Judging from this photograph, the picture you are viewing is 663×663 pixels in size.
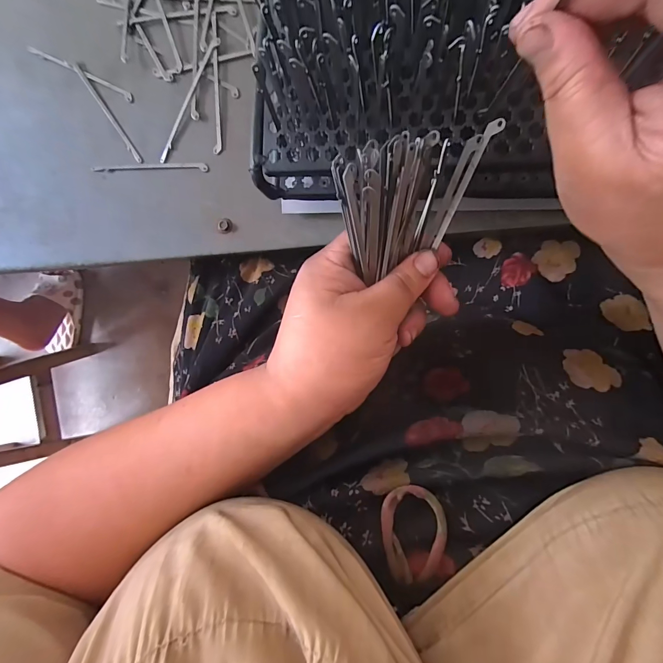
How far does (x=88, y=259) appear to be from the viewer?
0.33 m

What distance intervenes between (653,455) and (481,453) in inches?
3.92

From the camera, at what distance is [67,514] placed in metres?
0.19

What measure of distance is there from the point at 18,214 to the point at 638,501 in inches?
19.83

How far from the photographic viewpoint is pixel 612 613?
0.12 meters

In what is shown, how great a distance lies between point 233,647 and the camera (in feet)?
0.39

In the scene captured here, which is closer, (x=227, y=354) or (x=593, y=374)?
(x=593, y=374)

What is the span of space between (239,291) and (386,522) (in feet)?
0.76

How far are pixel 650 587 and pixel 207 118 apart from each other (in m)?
0.40

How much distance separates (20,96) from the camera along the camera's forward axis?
0.33 metres

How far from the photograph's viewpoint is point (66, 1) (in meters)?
0.32

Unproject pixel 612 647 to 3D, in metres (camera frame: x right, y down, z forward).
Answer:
(0.094, 0.106, 0.118)

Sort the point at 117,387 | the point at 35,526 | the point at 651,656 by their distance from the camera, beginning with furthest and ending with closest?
1. the point at 117,387
2. the point at 35,526
3. the point at 651,656

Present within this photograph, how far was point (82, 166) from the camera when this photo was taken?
1.069ft

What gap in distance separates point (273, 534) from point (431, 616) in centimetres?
8.7

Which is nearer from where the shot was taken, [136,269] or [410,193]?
[410,193]

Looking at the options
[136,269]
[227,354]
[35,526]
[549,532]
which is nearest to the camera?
[549,532]

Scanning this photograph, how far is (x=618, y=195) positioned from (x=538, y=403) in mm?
130

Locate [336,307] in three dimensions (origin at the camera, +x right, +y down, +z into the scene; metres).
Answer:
(0.003, -0.012, 0.177)

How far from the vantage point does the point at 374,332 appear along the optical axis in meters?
0.18

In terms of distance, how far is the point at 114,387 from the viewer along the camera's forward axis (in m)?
0.93

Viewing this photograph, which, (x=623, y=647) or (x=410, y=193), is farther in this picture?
(x=410, y=193)

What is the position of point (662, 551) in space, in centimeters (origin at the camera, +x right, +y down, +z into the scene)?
(12.4, 8.3, 13.2)
